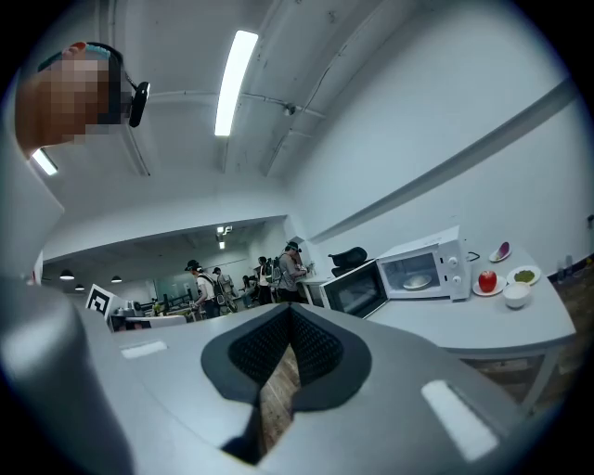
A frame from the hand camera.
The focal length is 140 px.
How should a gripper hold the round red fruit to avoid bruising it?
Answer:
Gently, around its sides
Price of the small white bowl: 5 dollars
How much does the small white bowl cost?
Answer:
The small white bowl costs 5 dollars.
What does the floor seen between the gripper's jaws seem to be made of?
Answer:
Wood or wood-look planks
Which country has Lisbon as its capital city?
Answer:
Lisbon is the capital of Portugal.
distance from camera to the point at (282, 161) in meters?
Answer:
2.70m
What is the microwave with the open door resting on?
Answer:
The microwave is resting on a white table.
